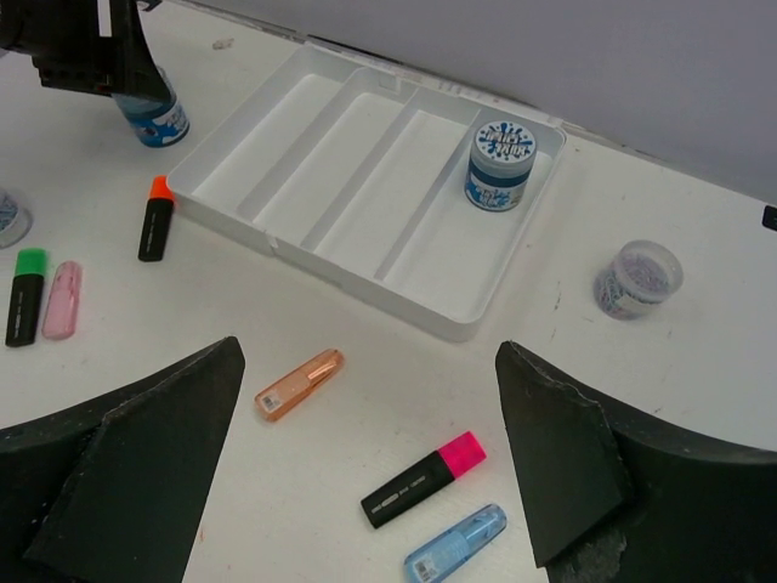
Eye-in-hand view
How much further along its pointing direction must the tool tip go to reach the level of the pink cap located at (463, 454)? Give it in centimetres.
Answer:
6.1 centimetres from the fingertips.
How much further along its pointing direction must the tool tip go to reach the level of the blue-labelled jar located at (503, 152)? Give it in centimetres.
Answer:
31.6 centimetres from the fingertips.
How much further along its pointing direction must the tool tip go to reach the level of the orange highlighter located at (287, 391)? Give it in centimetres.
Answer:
11.4 centimetres from the fingertips.
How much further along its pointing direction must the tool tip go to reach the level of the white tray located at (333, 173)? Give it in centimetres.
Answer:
37.0 centimetres from the fingertips.
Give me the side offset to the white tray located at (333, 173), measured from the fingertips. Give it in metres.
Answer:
Roughly 0.059 metres left for the white tray located at (333, 173).
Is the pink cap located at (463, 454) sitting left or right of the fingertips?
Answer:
right
